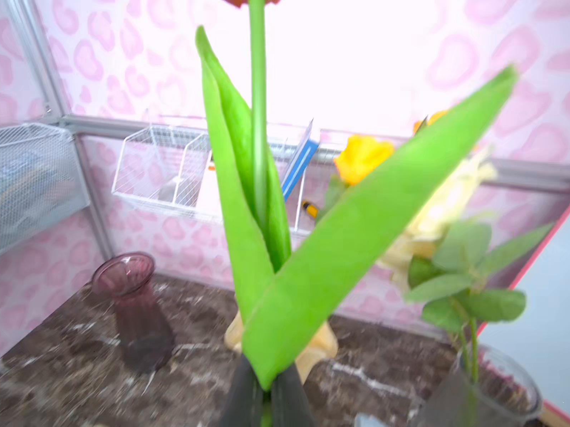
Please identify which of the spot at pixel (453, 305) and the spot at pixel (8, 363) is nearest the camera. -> The spot at pixel (453, 305) is closer to the camera.
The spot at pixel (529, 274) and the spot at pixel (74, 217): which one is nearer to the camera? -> The spot at pixel (529, 274) is nearer the lens.
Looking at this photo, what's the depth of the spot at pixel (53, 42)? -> Close to 46.5 centimetres.
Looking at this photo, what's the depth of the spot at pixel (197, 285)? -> Close to 65.1 centimetres.
